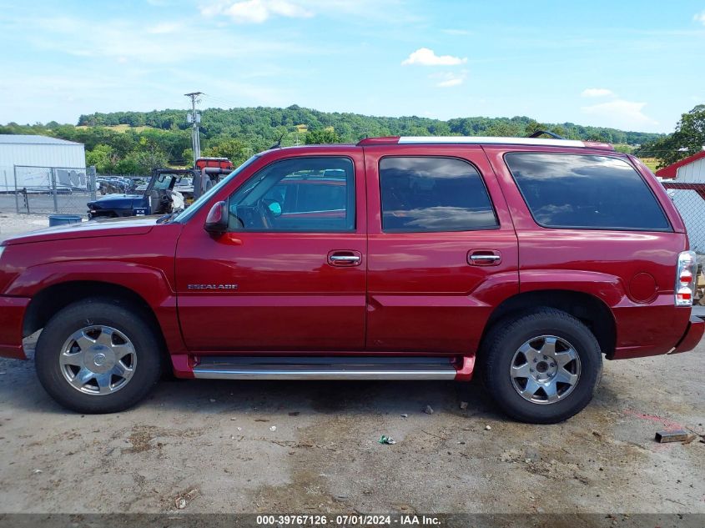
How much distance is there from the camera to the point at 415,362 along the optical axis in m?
4.16

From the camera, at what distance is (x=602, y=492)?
3314mm

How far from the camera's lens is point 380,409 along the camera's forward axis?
4430 millimetres

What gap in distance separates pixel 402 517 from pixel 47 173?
118 ft

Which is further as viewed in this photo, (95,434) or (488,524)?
(95,434)

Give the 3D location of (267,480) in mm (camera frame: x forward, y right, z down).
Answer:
(3373, -495, 1262)

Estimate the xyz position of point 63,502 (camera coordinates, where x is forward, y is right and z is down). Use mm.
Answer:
(3133, -1560, 1290)

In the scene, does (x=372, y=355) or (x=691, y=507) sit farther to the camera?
(x=372, y=355)

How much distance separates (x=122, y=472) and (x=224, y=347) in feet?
3.45

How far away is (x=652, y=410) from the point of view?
14.8 ft

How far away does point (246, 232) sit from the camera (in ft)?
13.3

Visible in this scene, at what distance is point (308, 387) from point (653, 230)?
2.90 metres

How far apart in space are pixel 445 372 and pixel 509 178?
1.47m

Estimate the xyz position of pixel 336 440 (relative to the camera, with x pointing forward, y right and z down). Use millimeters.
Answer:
(3891, -106, 1187)

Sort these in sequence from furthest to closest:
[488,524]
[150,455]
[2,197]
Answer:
[2,197] > [150,455] > [488,524]

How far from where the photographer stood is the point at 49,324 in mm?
4078

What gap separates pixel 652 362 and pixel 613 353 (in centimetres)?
184

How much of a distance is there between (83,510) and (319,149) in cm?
272

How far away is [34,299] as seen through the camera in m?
4.16

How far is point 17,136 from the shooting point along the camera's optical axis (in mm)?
55688

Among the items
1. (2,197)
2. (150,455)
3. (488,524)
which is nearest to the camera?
(488,524)

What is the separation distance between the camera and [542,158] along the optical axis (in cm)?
425

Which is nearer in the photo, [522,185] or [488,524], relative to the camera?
[488,524]
